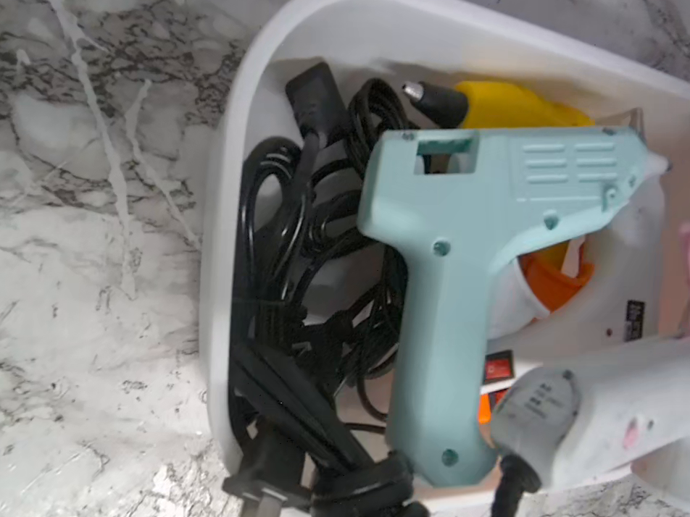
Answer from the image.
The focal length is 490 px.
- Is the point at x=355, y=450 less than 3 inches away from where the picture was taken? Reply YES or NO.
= NO
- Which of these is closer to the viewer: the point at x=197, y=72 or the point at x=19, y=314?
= point at x=19, y=314
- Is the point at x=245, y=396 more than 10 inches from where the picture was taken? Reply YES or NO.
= NO
